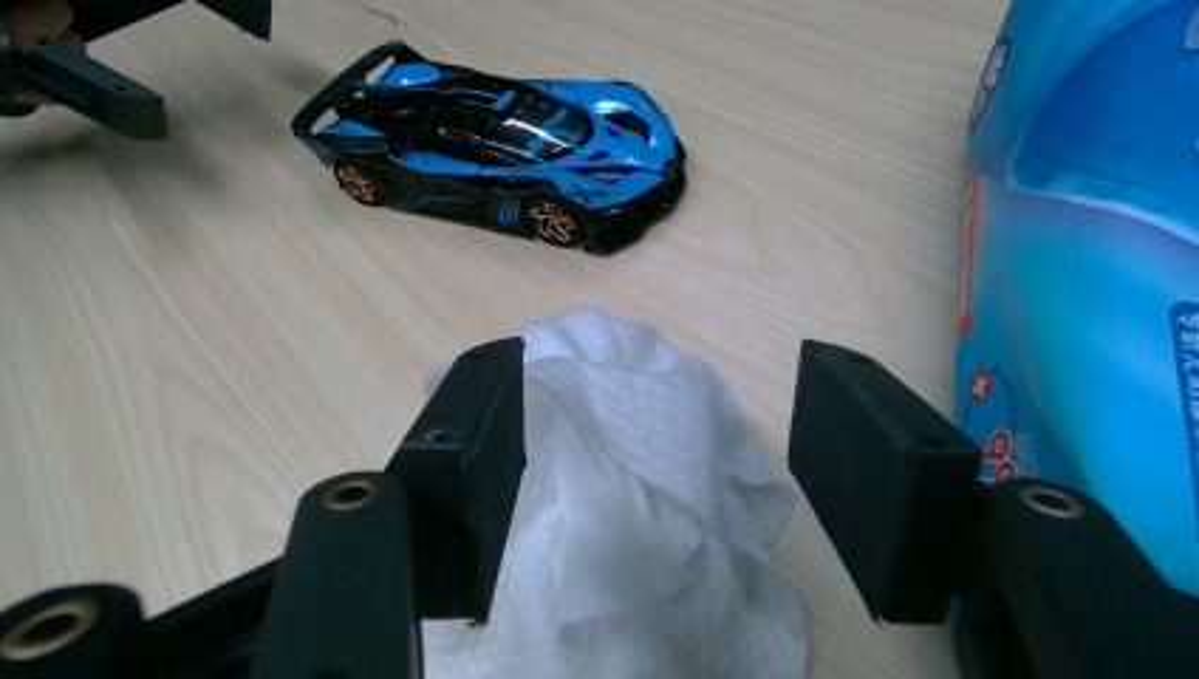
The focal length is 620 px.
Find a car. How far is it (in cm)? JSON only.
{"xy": [535, 159], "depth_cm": 21.1}
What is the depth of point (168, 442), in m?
0.19
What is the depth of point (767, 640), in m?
0.13
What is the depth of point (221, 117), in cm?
32.0
